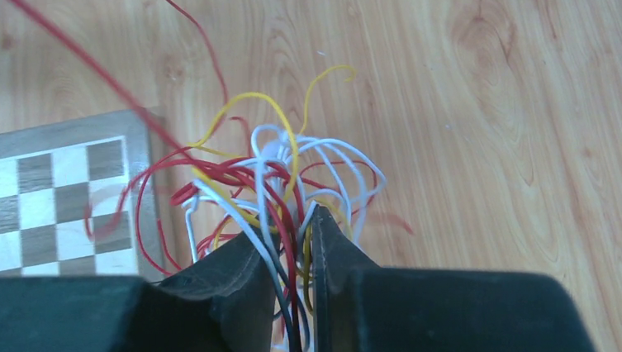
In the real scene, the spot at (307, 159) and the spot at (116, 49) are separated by 20.8 centimeters, point to point.
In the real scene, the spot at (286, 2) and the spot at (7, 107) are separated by 27.8 centimeters, point to point.
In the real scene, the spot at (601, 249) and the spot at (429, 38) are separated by 22.0 centimeters, point to point.
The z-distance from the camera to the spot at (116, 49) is 32.5 centimeters.
